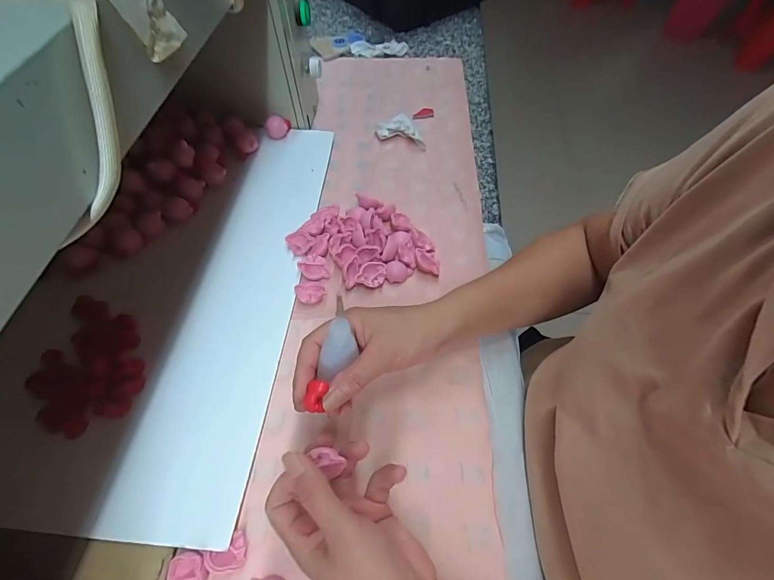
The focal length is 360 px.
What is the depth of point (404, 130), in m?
0.54
